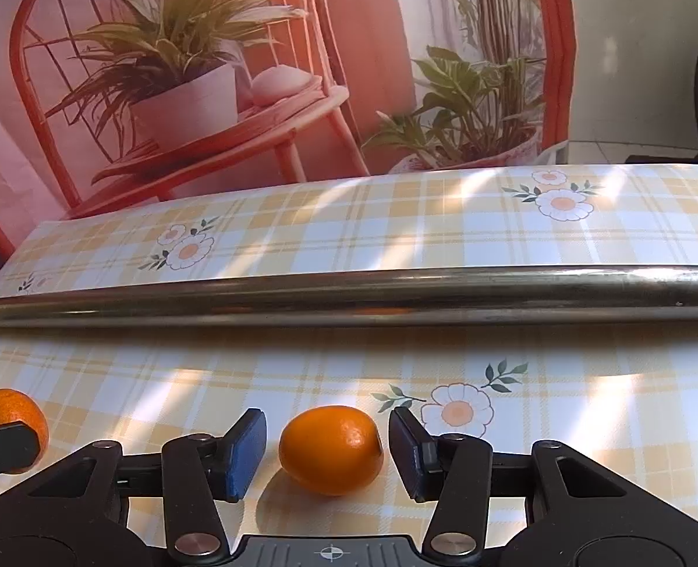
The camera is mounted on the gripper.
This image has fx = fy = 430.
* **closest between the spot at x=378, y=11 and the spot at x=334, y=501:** spot at x=334, y=501
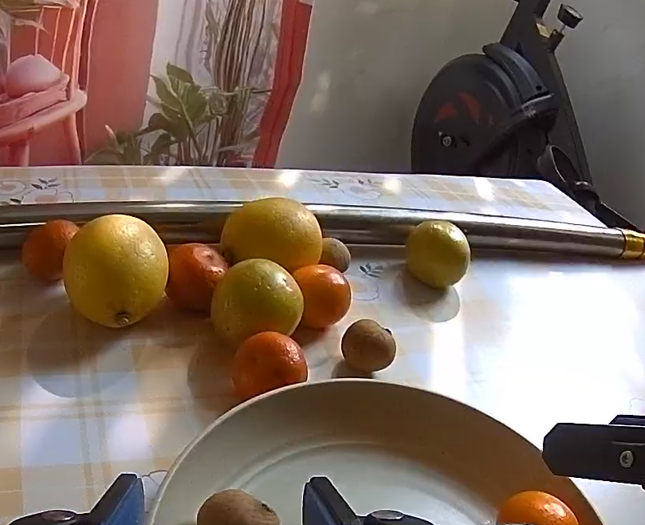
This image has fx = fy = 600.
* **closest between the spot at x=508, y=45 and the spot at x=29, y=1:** spot at x=29, y=1
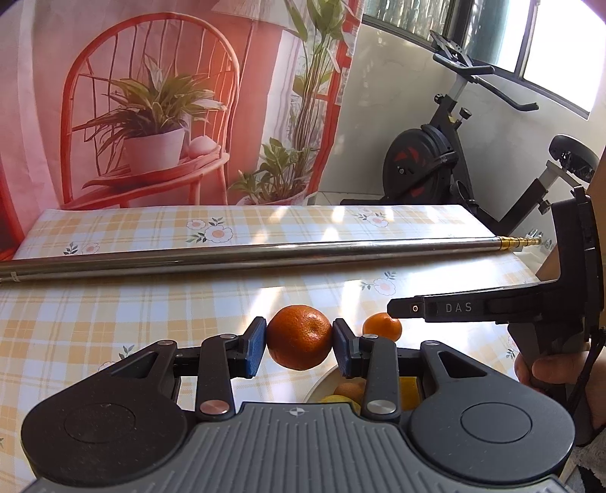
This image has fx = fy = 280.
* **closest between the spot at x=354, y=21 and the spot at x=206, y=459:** spot at x=206, y=459
